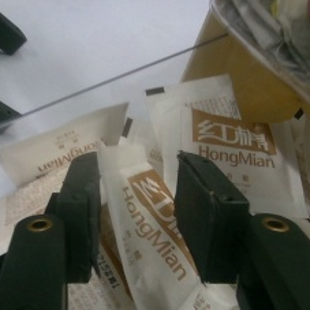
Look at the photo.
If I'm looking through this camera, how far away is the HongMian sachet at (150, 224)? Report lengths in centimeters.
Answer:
10.9 cm
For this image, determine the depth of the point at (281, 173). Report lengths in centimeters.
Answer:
14.9 cm
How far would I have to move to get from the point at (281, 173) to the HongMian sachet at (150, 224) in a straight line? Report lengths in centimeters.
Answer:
7.4 cm
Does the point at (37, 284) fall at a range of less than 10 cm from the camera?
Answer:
yes
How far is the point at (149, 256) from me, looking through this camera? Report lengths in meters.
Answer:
0.102 m
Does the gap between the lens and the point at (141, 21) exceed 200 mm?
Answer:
yes
